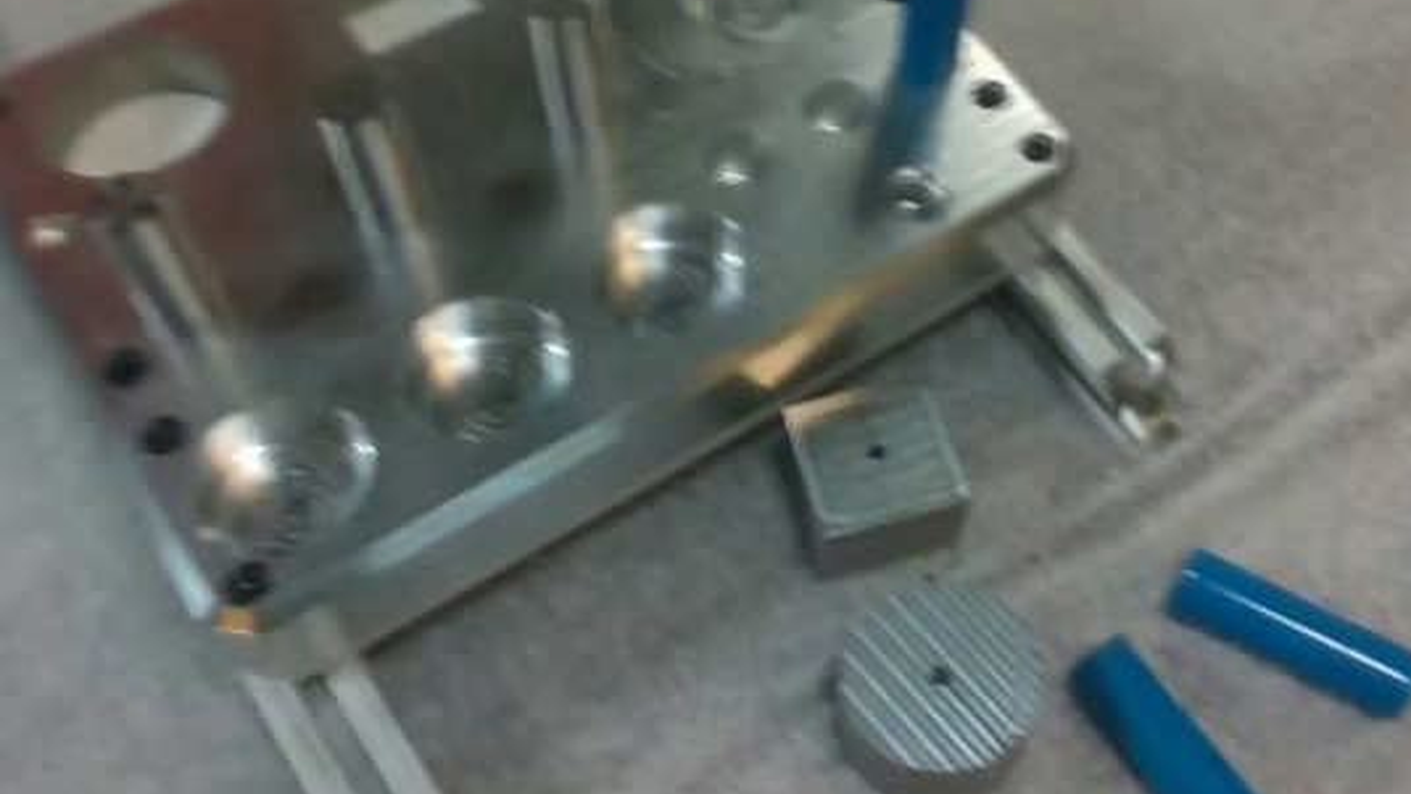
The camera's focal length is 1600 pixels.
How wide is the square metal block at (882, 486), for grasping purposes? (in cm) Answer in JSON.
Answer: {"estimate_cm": 4}
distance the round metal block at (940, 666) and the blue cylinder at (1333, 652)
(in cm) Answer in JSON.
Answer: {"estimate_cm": 10}
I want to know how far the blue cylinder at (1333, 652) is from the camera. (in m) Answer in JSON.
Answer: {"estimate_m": 0.41}
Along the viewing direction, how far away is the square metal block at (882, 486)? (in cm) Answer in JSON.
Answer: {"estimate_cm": 41}
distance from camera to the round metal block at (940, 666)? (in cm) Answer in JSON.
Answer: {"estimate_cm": 39}
